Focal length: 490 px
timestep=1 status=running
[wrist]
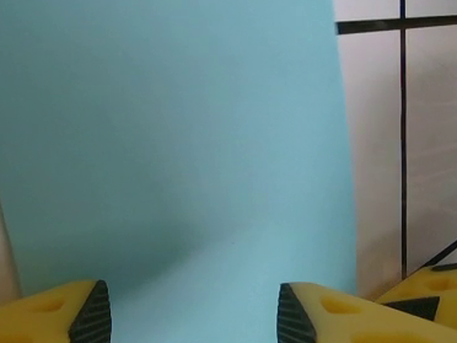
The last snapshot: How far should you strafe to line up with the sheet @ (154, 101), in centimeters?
0.9 centimeters to the left
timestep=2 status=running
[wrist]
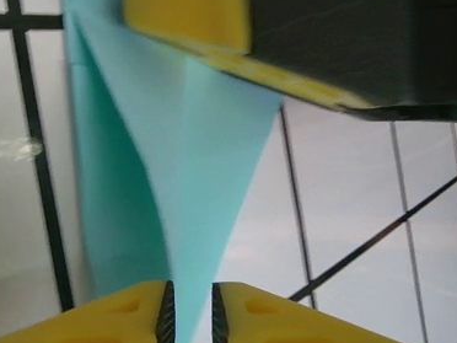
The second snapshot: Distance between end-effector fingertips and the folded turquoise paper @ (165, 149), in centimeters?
5.3 centimeters
